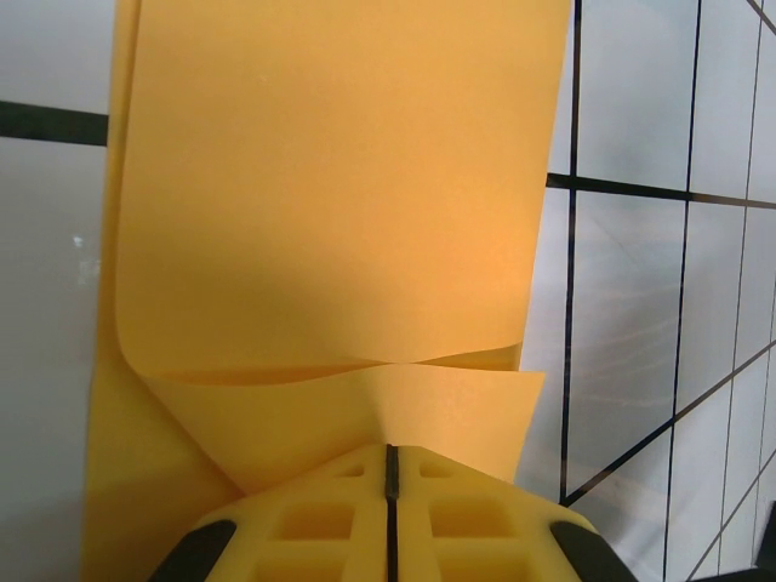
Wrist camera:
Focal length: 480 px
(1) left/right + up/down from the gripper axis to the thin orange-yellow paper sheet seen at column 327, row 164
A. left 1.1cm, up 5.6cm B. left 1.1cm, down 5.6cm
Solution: A.
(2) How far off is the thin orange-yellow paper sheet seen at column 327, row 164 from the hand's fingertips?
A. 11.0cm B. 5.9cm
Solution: B.
